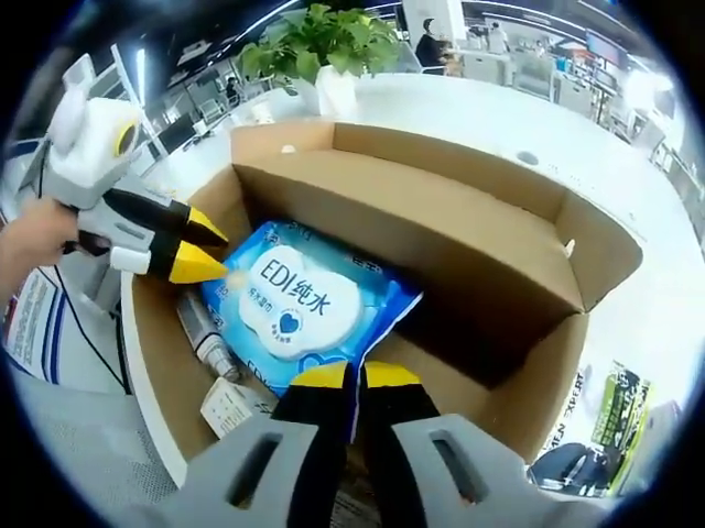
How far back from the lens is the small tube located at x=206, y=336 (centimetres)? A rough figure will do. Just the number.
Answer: 16
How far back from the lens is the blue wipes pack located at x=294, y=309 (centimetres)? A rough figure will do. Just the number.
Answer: 15
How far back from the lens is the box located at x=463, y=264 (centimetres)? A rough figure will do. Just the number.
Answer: 10
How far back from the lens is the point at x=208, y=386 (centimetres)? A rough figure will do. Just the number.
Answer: 13
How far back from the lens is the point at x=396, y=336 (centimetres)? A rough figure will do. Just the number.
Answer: 16
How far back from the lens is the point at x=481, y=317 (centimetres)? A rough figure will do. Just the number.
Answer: 11
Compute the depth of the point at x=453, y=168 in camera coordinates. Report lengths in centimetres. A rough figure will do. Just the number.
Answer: 21
